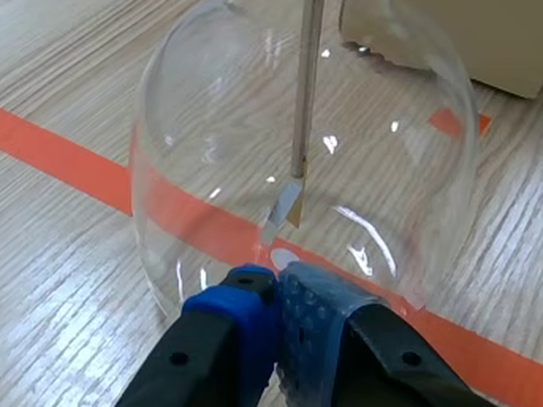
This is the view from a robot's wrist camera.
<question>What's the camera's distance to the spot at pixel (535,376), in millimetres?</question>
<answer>around 190 millimetres</answer>
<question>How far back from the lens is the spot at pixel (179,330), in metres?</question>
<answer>around 0.110 metres</answer>
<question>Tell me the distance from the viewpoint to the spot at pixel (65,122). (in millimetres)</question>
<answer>around 266 millimetres</answer>
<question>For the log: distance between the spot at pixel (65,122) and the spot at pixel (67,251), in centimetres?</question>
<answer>around 7.4 centimetres</answer>
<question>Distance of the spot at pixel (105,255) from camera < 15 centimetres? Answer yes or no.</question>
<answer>no</answer>
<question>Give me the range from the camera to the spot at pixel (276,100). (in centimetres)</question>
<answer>around 13.9 centimetres</answer>
